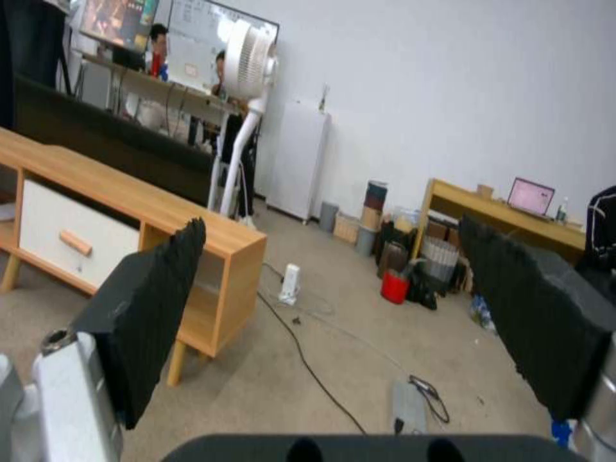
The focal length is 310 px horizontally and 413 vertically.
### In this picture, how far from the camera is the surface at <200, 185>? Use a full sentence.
Measured from the camera, the surface at <200, 185> is 1.198 meters away.

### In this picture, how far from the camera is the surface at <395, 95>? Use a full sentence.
Measured from the camera, the surface at <395, 95> is 3.681 meters away.

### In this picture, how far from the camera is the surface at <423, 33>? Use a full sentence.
Measured from the camera, the surface at <423, 33> is 3.526 meters away.

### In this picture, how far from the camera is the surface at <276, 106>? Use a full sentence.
Measured from the camera, the surface at <276, 106> is 4.013 meters away.

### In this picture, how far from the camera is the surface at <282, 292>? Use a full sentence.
Measured from the camera, the surface at <282, 292> is 1.768 meters away.

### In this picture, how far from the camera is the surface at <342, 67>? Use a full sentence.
Measured from the camera, the surface at <342, 67> is 3.776 meters away.

